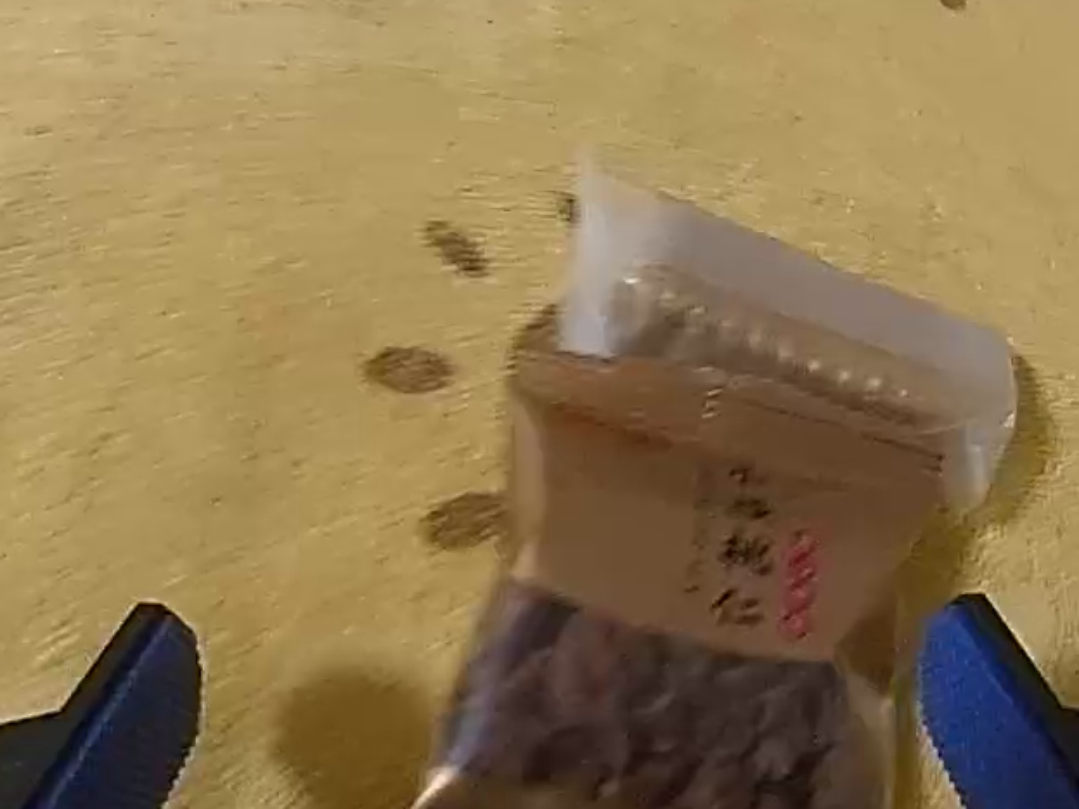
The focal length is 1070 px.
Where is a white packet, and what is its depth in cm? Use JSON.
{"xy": [671, 279], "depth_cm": 16.7}
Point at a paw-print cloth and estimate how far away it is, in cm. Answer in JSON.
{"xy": [26, 201], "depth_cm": 16.7}
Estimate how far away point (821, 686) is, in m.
0.131
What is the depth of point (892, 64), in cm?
24.2
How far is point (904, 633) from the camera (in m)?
0.153
